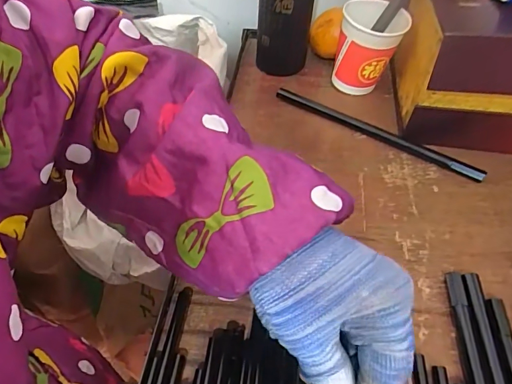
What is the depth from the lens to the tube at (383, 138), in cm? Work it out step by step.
Edges: (277, 91), (484, 179)
Real size parallel to the image plane ≈ 24.6 cm
Apparent size = √((484 − 277)² + (179 − 91)²) = 225 px
Focal length ≈ 390 px
Depth = focal length × real size / apparent size = 390 × 24.6 / 225 = 42.6 cm
